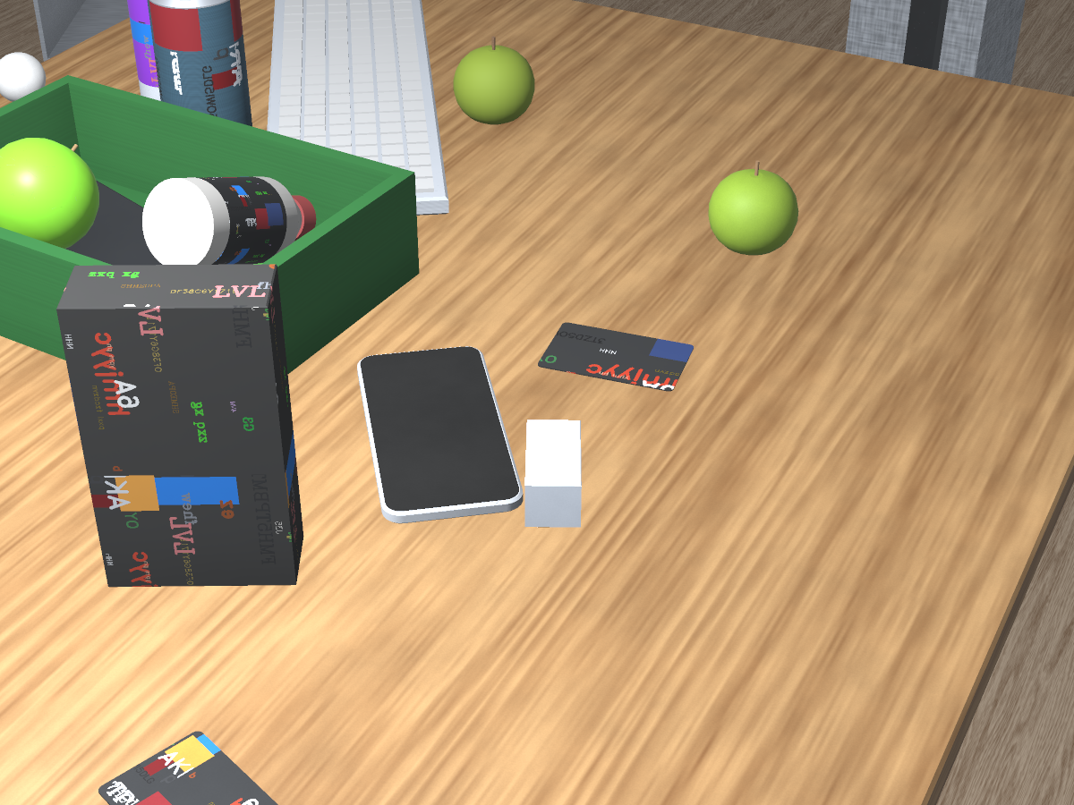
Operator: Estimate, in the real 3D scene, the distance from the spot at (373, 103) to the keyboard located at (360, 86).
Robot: Looks like 3.5 cm.
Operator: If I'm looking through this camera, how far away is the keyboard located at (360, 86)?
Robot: I'd estimate 132.9 cm.
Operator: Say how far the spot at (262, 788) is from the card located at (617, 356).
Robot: Around 39.2 cm.
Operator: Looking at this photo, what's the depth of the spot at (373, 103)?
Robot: It's 130.2 cm away.
